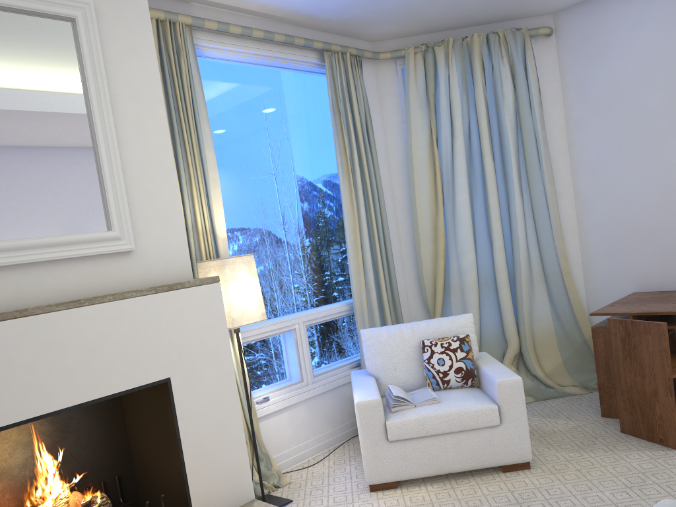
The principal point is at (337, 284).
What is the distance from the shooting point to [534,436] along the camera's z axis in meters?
3.19

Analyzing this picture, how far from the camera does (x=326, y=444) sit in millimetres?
3441

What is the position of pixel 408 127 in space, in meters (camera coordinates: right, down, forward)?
(0.47, -1.05, 3.91)

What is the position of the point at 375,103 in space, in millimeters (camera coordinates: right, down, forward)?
(256, -1220, 3941)

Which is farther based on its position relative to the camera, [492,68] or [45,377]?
[492,68]

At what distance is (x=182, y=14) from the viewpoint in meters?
2.83

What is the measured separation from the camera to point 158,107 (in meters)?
2.38

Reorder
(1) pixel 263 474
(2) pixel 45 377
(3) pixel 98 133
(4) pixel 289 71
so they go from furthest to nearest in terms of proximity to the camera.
(4) pixel 289 71, (1) pixel 263 474, (3) pixel 98 133, (2) pixel 45 377

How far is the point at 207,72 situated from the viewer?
3102mm

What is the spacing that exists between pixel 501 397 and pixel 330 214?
1.58 metres

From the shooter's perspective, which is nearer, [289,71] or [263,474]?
[263,474]

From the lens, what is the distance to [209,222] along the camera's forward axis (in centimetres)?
289

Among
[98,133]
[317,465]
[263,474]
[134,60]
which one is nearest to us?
[98,133]

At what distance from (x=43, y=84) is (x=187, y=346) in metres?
1.07

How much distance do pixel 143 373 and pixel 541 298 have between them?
2783mm

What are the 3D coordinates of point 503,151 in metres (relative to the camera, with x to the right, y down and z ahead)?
(1.10, -0.88, 3.87)

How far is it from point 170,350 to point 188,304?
0.19 meters

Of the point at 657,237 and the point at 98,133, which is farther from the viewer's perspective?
the point at 657,237

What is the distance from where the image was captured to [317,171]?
3.63 metres

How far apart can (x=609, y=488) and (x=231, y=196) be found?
230cm

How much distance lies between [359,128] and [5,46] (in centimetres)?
212

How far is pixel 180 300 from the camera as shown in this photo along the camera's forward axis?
2.29m

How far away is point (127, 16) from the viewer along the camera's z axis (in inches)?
90.7
